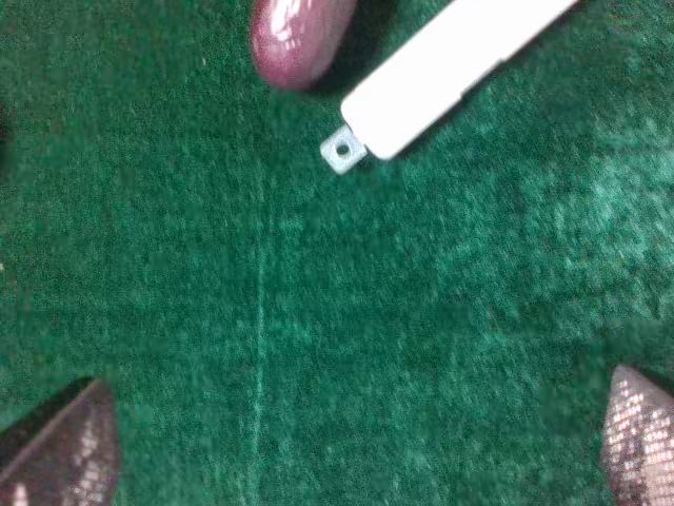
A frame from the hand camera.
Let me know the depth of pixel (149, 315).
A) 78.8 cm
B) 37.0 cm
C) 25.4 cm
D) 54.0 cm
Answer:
B) 37.0 cm
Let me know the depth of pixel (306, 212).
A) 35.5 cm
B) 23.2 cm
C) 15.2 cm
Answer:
A) 35.5 cm
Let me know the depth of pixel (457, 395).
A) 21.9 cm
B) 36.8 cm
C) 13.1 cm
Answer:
B) 36.8 cm
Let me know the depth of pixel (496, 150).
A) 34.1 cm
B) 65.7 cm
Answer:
A) 34.1 cm
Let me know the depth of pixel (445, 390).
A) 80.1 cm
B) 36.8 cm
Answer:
B) 36.8 cm
